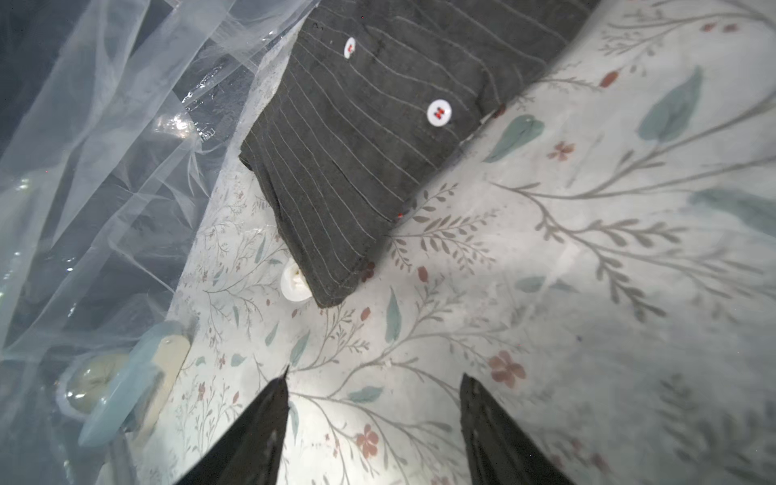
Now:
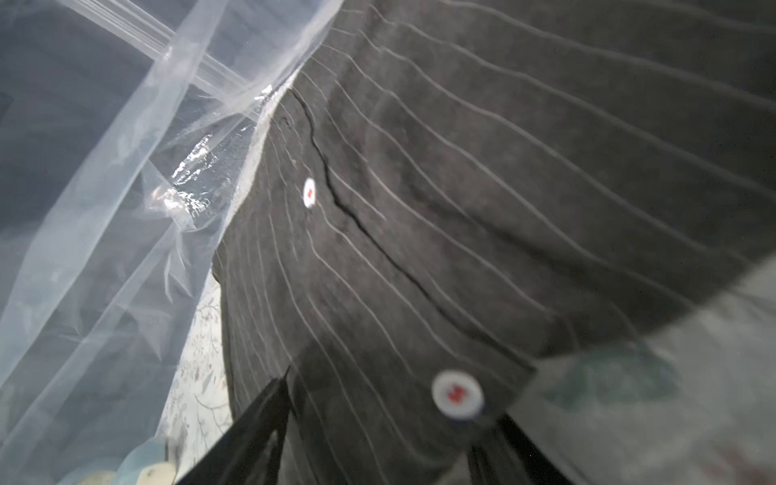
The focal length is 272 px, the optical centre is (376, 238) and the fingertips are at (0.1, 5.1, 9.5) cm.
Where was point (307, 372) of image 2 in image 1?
[350, 143]
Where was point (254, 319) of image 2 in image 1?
[302, 141]
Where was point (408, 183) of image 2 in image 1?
[418, 17]
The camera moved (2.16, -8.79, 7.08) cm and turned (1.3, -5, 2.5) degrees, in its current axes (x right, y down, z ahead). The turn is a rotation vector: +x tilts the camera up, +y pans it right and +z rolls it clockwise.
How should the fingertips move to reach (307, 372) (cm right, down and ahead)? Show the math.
Same point in image 1: (350, 143)
Lens distortion: small, but non-square pixels can throw off triangulation
Depth ≈ 10.4 cm
Right of the camera ≈ -2.6 cm
Down from the camera ≈ 4.8 cm
Offset = (right, down, depth) - fingertips = (-2.6, 4.8, 10.4) - (0.1, 5.1, 9.5) = (-2.7, -0.3, 0.9) cm
Between the fingers? maybe
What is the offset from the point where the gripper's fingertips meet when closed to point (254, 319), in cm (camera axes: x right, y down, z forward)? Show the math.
Same point in image 1: (302, 141)
Lens distortion: small, but non-square pixels can throw off triangulation
Depth ≈ 14.1 cm
Right of the camera ≈ -6.3 cm
Down from the camera ≈ 3.9 cm
Offset = (right, down, depth) - fingertips = (-6.3, 3.9, 14.1) - (0.1, 5.1, 9.5) = (-6.4, -1.2, 4.6) cm
Between the fingers? no
